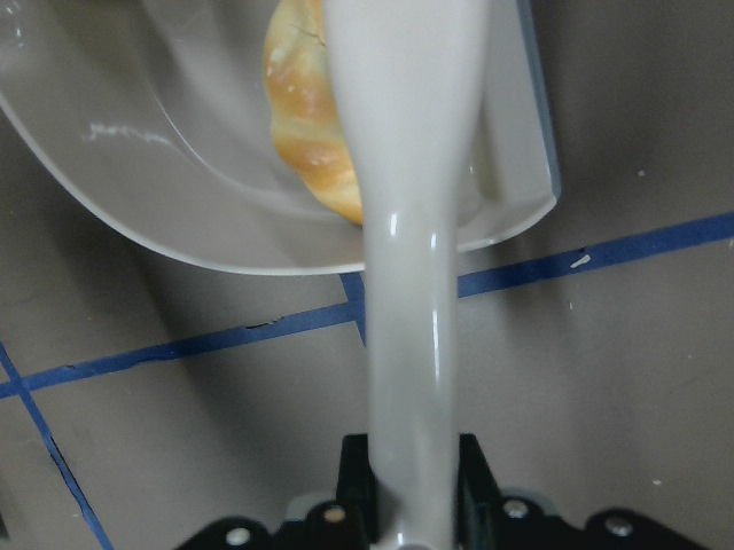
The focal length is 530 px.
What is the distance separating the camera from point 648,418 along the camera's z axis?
23.0cm

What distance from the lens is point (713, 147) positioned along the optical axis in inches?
7.44

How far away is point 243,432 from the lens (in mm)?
295

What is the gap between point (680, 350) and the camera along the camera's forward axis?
21.6 cm

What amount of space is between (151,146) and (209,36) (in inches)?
2.08

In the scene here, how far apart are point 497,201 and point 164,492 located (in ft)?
0.88

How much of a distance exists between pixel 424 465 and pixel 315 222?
4.83 inches

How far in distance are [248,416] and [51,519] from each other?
20.3 centimetres

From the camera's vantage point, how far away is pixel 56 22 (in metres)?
0.21

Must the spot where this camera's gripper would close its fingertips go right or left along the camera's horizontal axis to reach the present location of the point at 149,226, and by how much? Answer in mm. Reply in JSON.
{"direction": "left", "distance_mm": 94}

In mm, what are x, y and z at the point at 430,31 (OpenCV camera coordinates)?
(14, -53, 116)

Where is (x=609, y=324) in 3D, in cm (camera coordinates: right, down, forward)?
(10.0, 2.0, 22.1)

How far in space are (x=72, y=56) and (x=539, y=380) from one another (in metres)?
0.24

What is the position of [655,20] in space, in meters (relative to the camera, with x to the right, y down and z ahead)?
(0.098, -0.088, 0.181)

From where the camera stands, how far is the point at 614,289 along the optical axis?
0.21 meters

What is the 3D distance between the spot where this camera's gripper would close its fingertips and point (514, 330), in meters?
0.10

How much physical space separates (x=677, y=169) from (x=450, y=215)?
119mm

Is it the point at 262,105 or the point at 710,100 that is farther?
the point at 262,105

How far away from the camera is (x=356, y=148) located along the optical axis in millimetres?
125

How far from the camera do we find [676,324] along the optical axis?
213mm

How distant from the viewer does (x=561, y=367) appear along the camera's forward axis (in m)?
0.23

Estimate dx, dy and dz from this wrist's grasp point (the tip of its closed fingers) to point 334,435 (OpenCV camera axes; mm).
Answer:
(-30, 26, 119)

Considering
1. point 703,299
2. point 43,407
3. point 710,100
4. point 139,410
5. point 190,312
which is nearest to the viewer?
point 710,100

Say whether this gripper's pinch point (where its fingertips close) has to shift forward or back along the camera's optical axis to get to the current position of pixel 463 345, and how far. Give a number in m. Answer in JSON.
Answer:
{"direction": "forward", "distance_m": 0.081}

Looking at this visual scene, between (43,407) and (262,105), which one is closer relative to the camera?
(262,105)

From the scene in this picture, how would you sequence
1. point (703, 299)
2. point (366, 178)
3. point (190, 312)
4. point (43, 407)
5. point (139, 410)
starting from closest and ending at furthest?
point (366, 178), point (703, 299), point (190, 312), point (139, 410), point (43, 407)

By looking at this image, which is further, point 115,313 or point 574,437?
point 115,313
